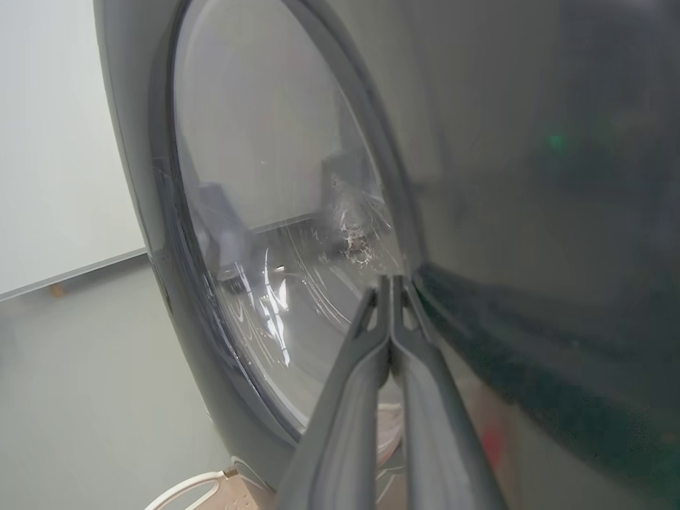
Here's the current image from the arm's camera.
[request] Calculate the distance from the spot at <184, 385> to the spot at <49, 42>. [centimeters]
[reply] Around 77.0 cm, point to point.
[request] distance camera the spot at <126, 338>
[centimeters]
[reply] Around 81.1 cm.
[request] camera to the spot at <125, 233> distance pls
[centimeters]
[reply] I'd estimate 100.0 cm.
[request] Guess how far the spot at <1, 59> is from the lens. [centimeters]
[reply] 71.8 cm or so.
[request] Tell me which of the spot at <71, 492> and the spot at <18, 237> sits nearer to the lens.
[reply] I'd say the spot at <71, 492>.
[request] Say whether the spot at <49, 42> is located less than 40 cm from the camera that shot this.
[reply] No.
